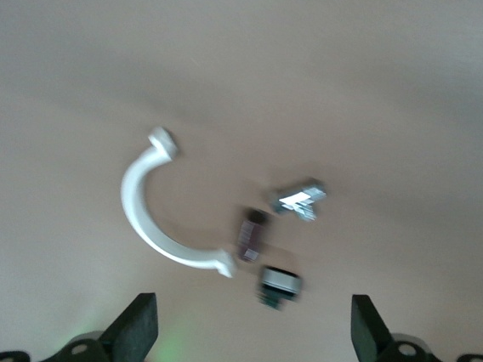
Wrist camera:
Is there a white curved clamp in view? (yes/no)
yes
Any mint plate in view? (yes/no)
no
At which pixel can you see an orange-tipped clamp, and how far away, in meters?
not in the image
